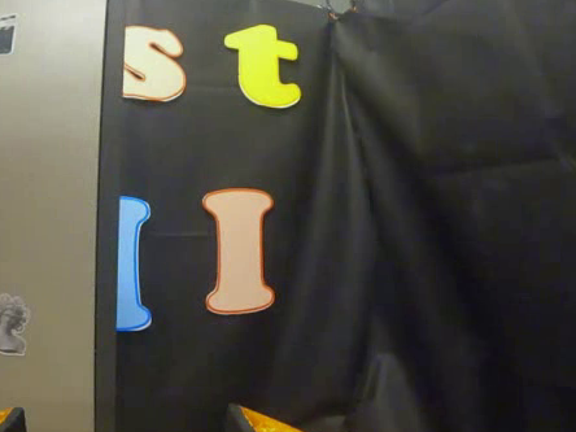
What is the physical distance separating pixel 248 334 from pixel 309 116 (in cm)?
65.5

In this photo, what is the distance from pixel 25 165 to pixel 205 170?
2.374 ft

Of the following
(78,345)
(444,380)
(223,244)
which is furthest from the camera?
(223,244)

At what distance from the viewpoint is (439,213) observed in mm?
848

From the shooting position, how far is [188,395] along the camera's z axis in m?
0.954

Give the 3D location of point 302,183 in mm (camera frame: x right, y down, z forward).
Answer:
(41, -93, 1067)

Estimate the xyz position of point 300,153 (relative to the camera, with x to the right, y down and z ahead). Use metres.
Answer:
(0.038, -0.180, 1.070)

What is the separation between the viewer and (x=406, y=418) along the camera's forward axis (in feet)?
2.805

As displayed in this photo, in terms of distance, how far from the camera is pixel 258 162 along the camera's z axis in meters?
1.025

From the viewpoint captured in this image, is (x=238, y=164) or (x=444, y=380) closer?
(x=444, y=380)

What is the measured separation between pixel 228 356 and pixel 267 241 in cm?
33.8

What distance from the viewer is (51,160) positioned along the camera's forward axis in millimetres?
263

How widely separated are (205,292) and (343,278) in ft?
1.149

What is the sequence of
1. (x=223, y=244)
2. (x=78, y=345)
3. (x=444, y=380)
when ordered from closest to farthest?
1. (x=78, y=345)
2. (x=444, y=380)
3. (x=223, y=244)

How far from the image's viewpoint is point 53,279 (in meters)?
0.259

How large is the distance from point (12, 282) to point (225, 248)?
29.17 inches

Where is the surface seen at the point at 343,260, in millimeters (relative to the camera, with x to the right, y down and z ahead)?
(144, 122, 1048)

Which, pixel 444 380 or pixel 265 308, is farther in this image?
pixel 265 308

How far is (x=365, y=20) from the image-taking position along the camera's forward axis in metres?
1.003

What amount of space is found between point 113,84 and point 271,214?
0.760 metres

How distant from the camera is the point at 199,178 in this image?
0.967 metres

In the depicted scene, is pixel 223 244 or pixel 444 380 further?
pixel 223 244

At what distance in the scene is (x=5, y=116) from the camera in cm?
24.9
